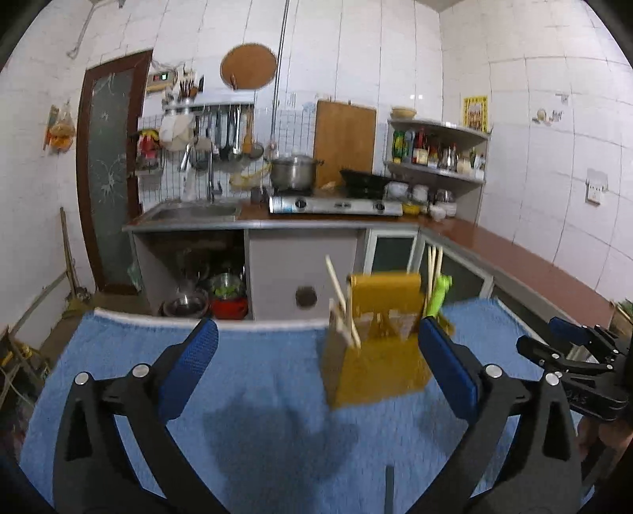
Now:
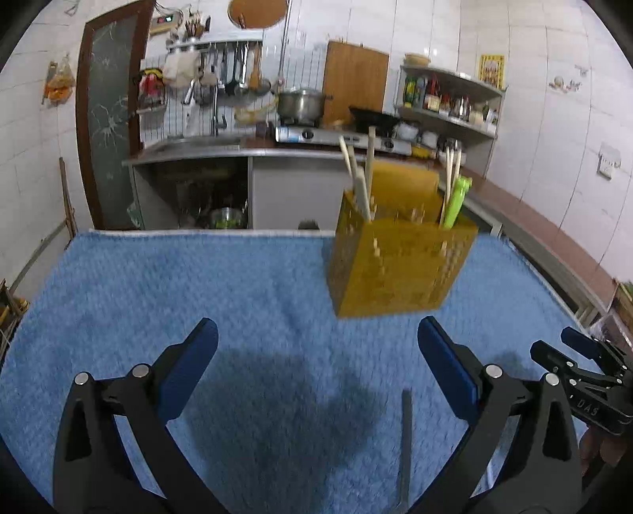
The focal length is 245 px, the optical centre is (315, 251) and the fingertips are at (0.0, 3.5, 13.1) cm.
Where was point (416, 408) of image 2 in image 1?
[398, 478]
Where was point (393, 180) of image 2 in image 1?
[375, 292]
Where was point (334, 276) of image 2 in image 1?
[327, 370]
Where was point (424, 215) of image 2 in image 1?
[407, 313]
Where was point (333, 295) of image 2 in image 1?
[327, 387]
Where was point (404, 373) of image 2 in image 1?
[388, 452]
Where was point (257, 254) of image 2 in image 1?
[257, 349]
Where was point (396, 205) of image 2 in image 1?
[380, 309]
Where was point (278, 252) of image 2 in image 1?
[276, 347]
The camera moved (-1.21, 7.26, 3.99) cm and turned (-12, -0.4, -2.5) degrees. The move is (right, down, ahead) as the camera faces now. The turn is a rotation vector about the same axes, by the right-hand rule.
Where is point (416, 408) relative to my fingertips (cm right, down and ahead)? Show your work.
In image 1: (398, 478)
Lens distortion: too large to triangulate
Estimated depth ≈ 18.8 cm
Right of the camera ≈ 9.8 cm
Down from the camera ≈ 15.3 cm
Offset = (right, down, depth) - fingertips = (9.8, 15.3, 18.8) - (0.0, 3.5, 13.1) = (9.8, 11.8, 5.7) cm
Would closing now pinch that exact spot? no
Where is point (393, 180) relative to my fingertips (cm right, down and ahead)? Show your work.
In image 1: (375, 292)
Lens distortion: too large to triangulate
Estimated depth ≈ 26.8 cm
Right of the camera ≈ 9.1 cm
Down from the camera ≈ -8.3 cm
Offset = (right, down, depth) - fingertips = (9.1, -8.3, 26.8) - (0.0, 3.5, 13.1) = (9.1, -11.8, 13.7) cm
Would closing now pinch that exact spot? no
